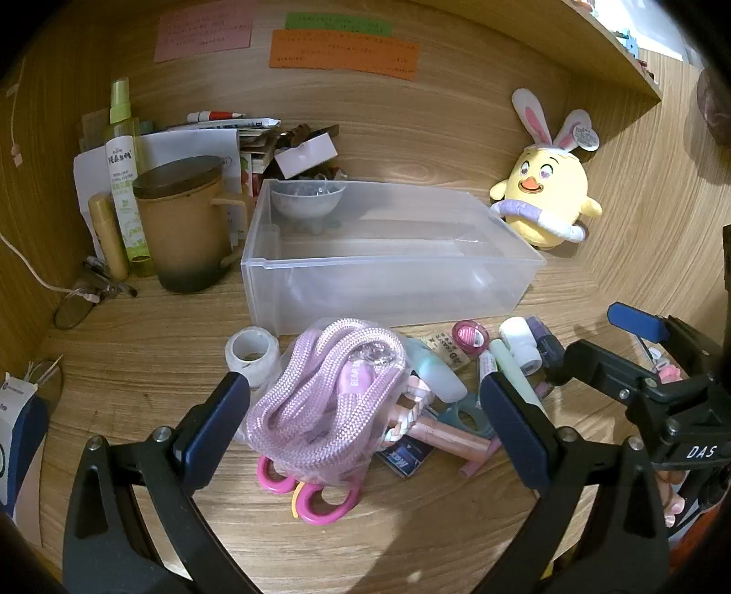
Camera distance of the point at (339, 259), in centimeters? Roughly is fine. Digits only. 18
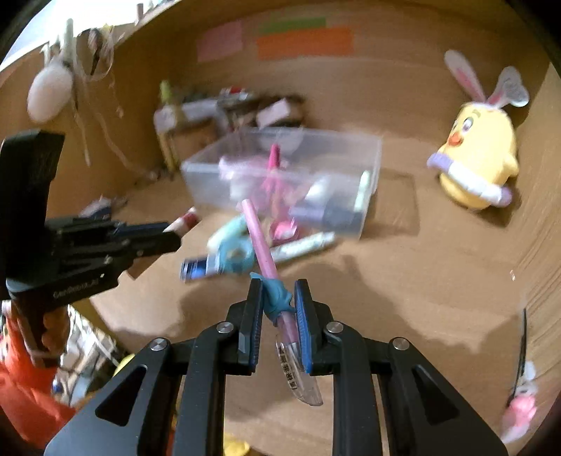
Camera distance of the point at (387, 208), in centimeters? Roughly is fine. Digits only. 28
